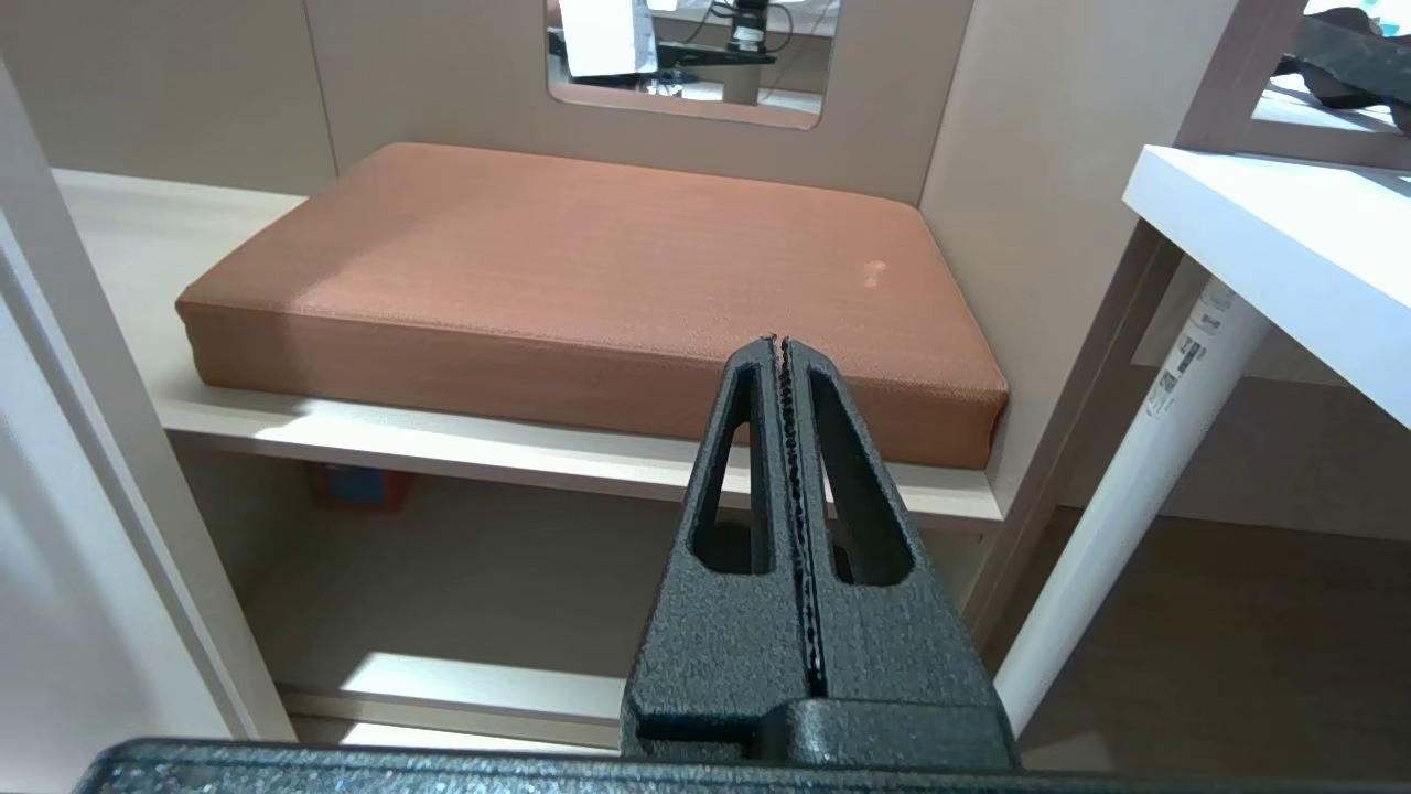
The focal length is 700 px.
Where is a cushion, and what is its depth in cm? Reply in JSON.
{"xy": [596, 277], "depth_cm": 62.2}
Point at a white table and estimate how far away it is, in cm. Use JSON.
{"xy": [1267, 232], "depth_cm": 29.9}
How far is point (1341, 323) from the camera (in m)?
0.262
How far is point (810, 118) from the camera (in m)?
0.862
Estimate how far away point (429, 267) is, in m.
0.606
